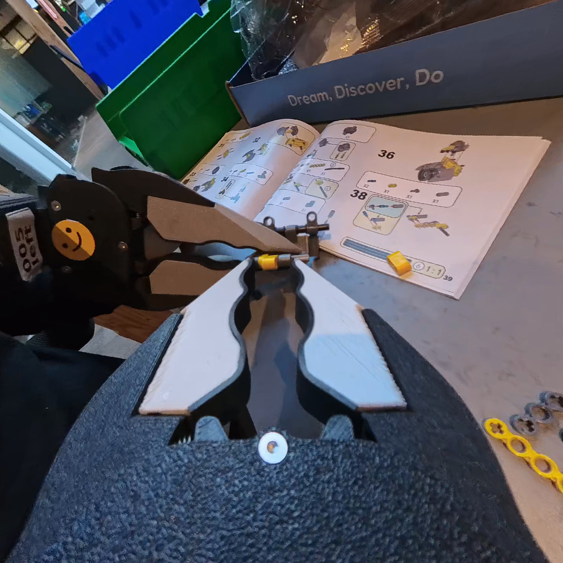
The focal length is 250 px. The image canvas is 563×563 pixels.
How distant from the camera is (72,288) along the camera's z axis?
164 millimetres

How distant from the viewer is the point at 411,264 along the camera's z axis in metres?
0.163

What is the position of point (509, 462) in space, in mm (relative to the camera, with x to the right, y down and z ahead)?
(93, 74, 104)

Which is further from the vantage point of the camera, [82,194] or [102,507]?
[82,194]

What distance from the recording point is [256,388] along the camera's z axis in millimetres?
165

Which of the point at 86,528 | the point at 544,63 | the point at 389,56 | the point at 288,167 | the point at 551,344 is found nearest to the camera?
the point at 86,528

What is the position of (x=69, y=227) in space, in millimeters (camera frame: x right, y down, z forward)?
(-130, -32, 151)

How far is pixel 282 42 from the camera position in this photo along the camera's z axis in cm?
27.0

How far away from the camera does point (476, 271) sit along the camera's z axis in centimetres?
14.6

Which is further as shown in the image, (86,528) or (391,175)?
(391,175)

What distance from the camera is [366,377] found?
0.233ft

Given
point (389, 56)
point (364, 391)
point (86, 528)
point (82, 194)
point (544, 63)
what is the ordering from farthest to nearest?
point (389, 56)
point (544, 63)
point (82, 194)
point (364, 391)
point (86, 528)

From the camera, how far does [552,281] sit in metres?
0.129

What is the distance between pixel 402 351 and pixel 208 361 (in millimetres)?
60

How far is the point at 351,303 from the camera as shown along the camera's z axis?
100 millimetres

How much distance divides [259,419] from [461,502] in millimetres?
128

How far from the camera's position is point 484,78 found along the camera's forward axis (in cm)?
19.0

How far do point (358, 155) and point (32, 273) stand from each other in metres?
0.244

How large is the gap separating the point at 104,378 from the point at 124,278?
117 millimetres

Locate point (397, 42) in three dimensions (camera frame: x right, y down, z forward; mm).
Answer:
(87, -179, 197)

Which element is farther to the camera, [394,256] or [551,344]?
[394,256]

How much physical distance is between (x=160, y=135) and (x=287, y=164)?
0.198 m

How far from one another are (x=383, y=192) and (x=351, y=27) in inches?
6.03
